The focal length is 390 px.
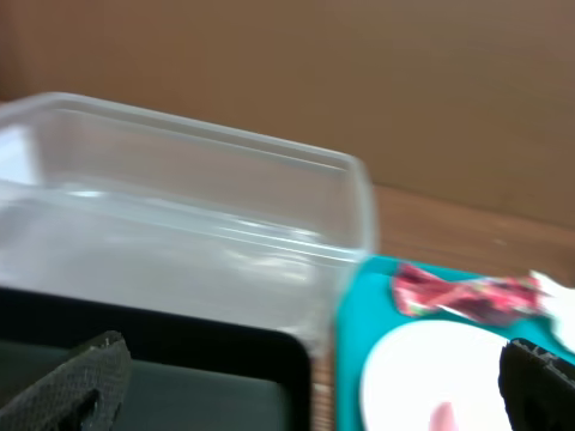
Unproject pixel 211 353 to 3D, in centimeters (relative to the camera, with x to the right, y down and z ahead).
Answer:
(-5.1, 9.5, 26.9)

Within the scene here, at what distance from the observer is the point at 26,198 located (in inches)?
9.84

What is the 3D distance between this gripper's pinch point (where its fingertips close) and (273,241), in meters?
0.16

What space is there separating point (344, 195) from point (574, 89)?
39.7 cm

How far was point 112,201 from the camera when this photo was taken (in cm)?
43.2

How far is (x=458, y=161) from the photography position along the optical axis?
1.912 feet

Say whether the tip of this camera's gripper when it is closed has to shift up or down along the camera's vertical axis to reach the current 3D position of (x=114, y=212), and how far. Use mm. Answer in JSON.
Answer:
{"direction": "up", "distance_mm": 36}

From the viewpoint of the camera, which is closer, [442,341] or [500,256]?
[442,341]

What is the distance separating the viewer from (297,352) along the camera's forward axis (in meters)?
0.26

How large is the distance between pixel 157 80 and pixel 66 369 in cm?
59.0

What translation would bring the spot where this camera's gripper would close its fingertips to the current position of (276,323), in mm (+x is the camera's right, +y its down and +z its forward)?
(-14, 49, 205)

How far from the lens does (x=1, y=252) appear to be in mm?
290

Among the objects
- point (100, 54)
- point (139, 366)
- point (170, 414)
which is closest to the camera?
point (170, 414)

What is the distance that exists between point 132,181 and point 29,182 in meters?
0.09

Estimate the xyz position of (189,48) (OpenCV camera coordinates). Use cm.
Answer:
(-13.8, -23.9, 56.6)

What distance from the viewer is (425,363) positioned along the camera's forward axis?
30.2 centimetres

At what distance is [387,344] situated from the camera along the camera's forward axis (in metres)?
0.30

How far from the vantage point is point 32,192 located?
251mm

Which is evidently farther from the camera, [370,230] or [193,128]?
[193,128]

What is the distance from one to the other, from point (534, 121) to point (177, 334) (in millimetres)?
556

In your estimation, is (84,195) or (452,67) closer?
(84,195)

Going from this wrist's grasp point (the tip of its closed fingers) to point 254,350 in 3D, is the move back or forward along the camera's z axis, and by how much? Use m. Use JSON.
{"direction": "forward", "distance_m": 0.171}

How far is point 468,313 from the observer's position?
35.9cm

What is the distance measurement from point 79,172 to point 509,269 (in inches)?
20.42

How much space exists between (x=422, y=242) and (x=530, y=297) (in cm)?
16.2

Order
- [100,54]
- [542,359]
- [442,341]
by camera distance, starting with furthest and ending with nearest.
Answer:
1. [100,54]
2. [442,341]
3. [542,359]

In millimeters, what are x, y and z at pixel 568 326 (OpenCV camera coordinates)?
(268, 106, 349)
